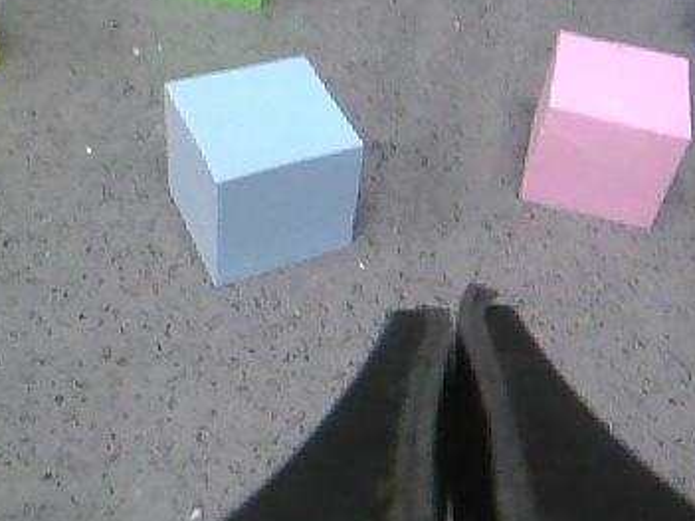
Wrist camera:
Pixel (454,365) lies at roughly 4.6 inches from the camera.
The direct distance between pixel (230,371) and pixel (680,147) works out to 8.1 inches.
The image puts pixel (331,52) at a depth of 20.0 inches.
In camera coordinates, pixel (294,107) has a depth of 15.1 inches.
